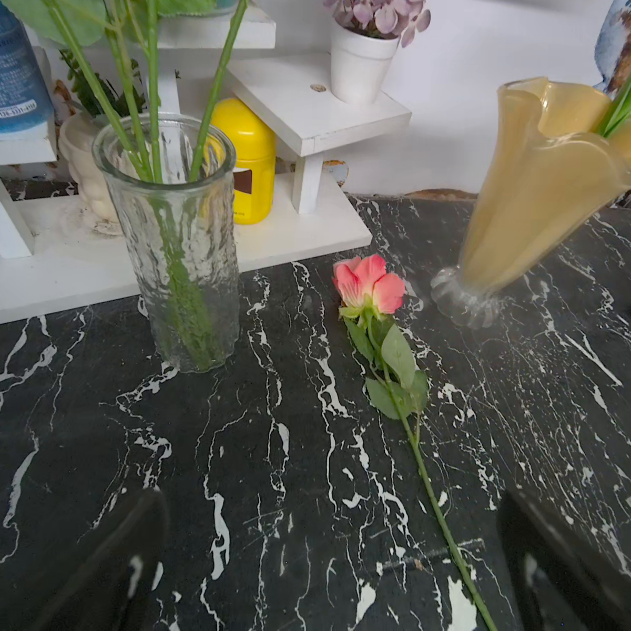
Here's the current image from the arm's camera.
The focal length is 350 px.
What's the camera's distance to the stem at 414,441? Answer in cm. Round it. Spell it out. thirty-three centimetres
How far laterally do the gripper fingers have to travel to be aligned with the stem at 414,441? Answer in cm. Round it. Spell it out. seven centimetres right
